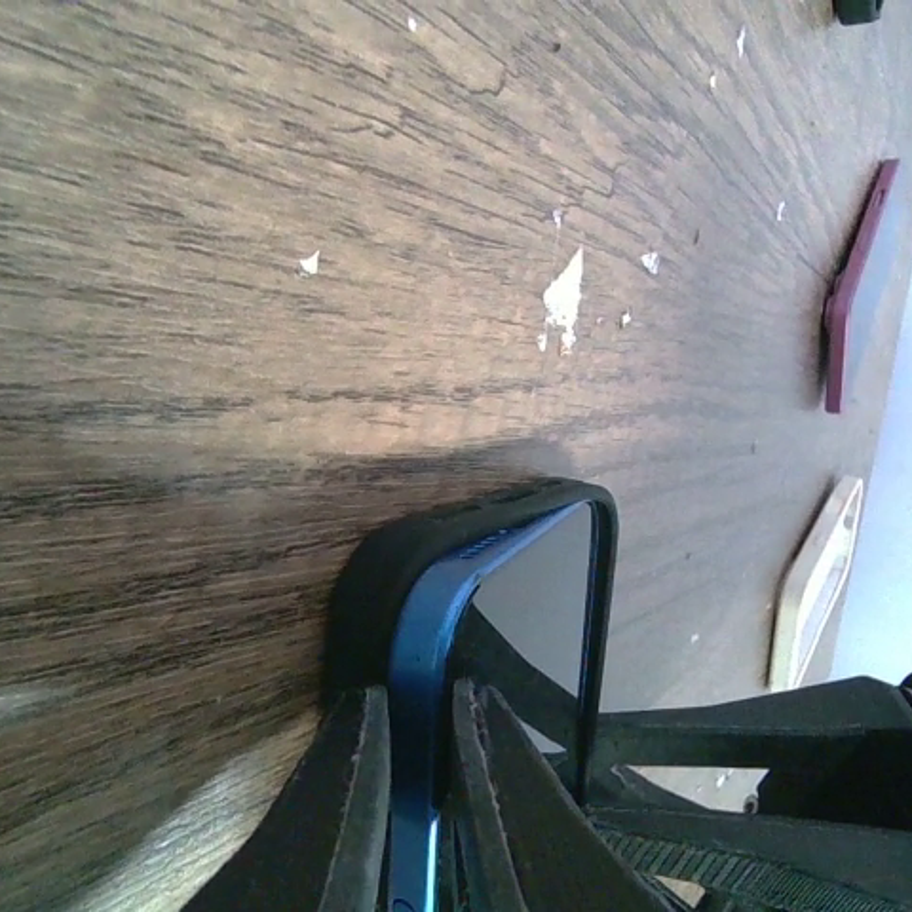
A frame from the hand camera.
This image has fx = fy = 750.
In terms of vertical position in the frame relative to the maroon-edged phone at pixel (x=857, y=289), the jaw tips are further down.
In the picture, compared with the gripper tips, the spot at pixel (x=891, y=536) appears higher.
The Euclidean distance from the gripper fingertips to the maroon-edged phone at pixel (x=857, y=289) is 345mm.
